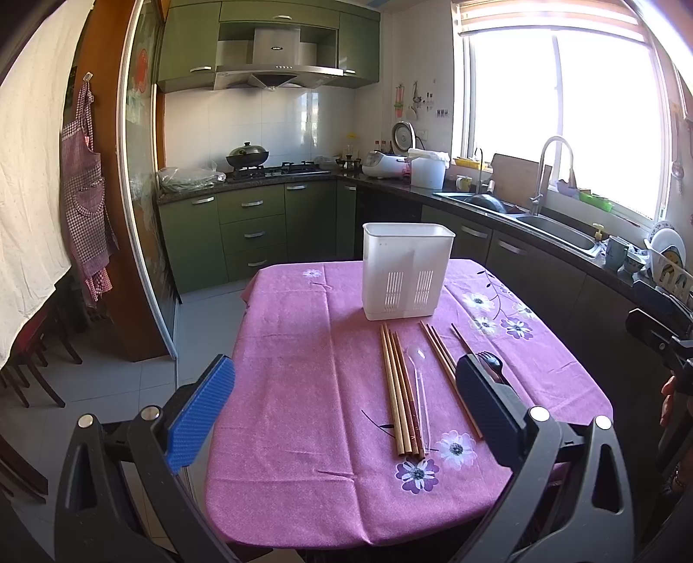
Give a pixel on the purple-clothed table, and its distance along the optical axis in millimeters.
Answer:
(303,368), 359 millimeters

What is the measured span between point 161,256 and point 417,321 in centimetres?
161.3

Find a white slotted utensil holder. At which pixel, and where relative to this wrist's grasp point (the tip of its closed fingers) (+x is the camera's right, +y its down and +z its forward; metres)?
(406, 271), offset (0.099, -0.054, 0.282)

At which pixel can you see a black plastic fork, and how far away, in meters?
[492,363], 0.356 meters

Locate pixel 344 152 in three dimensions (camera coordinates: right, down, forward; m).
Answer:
(0.005, -1.180, 2.198)

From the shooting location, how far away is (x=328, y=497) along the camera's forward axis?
0.199 metres

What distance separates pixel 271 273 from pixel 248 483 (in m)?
0.468

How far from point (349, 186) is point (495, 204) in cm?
98.6

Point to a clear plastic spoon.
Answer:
(419, 381)

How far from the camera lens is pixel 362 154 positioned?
2181 mm

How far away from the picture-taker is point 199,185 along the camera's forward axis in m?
1.497

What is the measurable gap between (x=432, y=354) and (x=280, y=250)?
1677 millimetres

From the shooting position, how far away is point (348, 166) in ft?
6.718

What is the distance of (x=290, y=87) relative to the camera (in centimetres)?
180.9

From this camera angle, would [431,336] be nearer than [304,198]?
Yes

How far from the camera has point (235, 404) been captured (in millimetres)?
293

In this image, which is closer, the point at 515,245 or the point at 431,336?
the point at 431,336

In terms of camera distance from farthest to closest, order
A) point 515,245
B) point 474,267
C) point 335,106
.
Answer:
point 335,106 → point 515,245 → point 474,267

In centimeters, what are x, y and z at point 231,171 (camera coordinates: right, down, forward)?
(-89.7, -90.2, 186.8)

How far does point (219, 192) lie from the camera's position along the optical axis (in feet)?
4.910

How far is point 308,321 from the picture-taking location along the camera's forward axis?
17.90 inches
